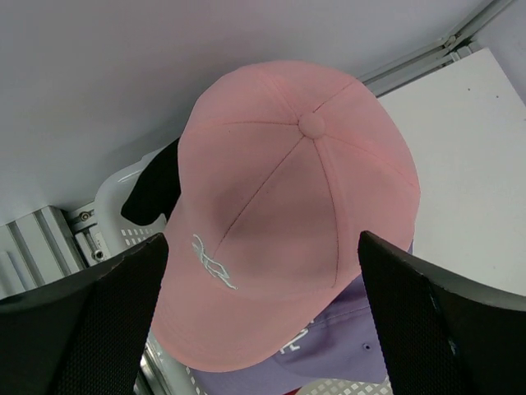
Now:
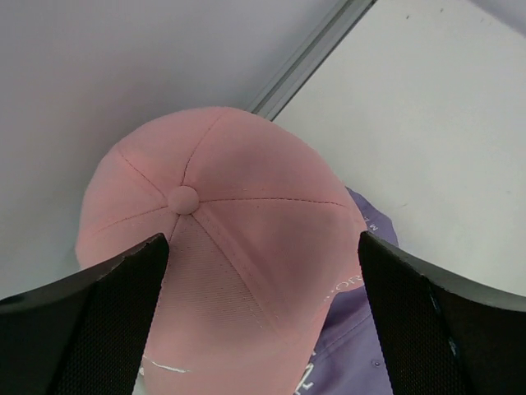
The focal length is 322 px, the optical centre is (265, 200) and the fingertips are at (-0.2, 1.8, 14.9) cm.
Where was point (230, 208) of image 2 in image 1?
[344, 149]
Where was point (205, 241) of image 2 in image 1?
[316, 164]
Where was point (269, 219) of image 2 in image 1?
[371, 171]
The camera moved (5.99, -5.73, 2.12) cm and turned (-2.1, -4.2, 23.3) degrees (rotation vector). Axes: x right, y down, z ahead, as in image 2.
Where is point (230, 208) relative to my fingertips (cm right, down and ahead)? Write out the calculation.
In image 1: (344, 149)
Lens distortion: small
Without the rotation = (344, 149) rotated by (2.1, 4.2, -23.3) degrees = (340, 103)
Shift in x = 340 − 230 = 110 px
Pixels from centre = 340 − 265 = 75 px
Depth = (focal length × move right − pixels from centre × move ahead) ÷ shift = (322 × 5.99 − 75 × 2.12) ÷ 110 = (1928.78 − 159) ÷ 110 = 1769.78 ÷ 110 = 16.1 cm
Right of the camera = (x − centre x) × depth ÷ focal length = (230 − 265) × 16.1 ÷ 322 = -1.8 cm
Down from the camera = (y − centre y) × depth ÷ focal length = (208 − 200) × 16.1 ÷ 322 = 0.4 cm
Offset = (right, down, depth) − fingertips = (-1.8, 0.4, 16.1) − (-0.2, 1.8, 14.9) = (-1.6, -1.4, 1.2) cm
Would closing now pinch that exact spot? no
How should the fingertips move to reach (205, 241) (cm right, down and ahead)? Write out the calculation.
In image 1: (316, 164)
Lens distortion: small
Without the rotation = (316, 164) rotated by (2.1, 4.2, -23.3) degrees = (319, 129)
Shift in x = 319 − 205 = 114 px
Pixels from centre = 319 − 265 = 54 px
Depth = (focal length × move right − pixels from centre × move ahead) ÷ shift = (322 × 5.99 − 54 × 2.12) ÷ 114 = (1928.78 − 114.48) ÷ 114 = 1814.3 ÷ 114 = 15.9 cm
Right of the camera = (x − centre x) × depth ÷ focal length = (205 − 265) × 15.9 ÷ 322 = -3.0 cm
Down from the camera = (y − centre y) × depth ÷ focal length = (241 − 200) × 15.9 ÷ 322 = 2.0 cm
Offset = (right, down, depth) − fingertips = (-3.0, 2.0, 15.9) − (-0.2, 1.8, 14.9) = (-2.8, 0.2, 1.0) cm
Would closing now pinch that exact spot? maybe
